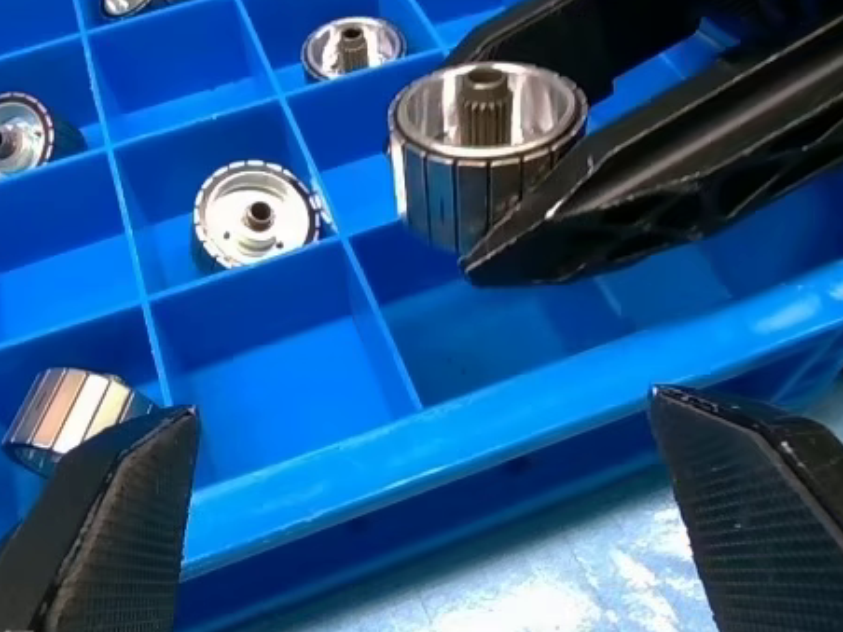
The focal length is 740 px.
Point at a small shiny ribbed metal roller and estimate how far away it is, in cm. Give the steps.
Position in the image: (485, 148)
Endpoints: (398, 207), (540, 67)
Apparent span = √((540 - 398)² + (207 - 67)²) = 199 px
True span ≈ 4.0 cm
Depth = focal length · true span / apparent span = 740 · 4.0 / 199 = 14.9 cm
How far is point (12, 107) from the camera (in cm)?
21.4
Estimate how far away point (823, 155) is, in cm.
13.1
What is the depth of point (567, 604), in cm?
17.0
